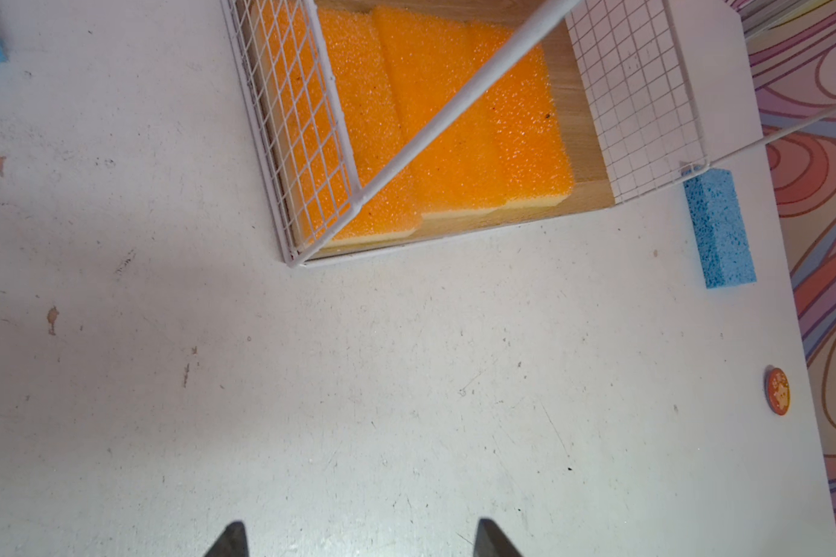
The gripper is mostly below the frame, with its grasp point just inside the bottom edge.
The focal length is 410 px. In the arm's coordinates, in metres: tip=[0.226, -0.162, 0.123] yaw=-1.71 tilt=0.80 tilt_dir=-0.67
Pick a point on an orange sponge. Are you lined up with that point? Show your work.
Orange sponge: at (536, 164)
Spot straight below the gripper: (245, 476)
Gap right in the picture ≈ 0.174 m
Gap up in the picture ≈ 0.180 m
Picture right, in the arm's axes = (cos(yaw), sin(yaw)) = (cos(-1.71), sin(-1.71)) = (-0.139, -0.990)
Picture up, in the arm's axes = (-sin(yaw), cos(yaw)) = (0.990, -0.139)
Move = gap right * picture right + gap up * picture up = 0.174 * (-0.139, -0.990) + 0.180 * (0.990, -0.139) = (0.154, -0.197) m
New position = tip + move = (0.226, -0.162) + (0.154, -0.197) = (0.380, -0.359) m
Length of the move = sqrt(0.154^2 + (-0.197)^2) = 0.250 m
Lined up (within 0.02 m)? 0.250 >= 0.02, so no
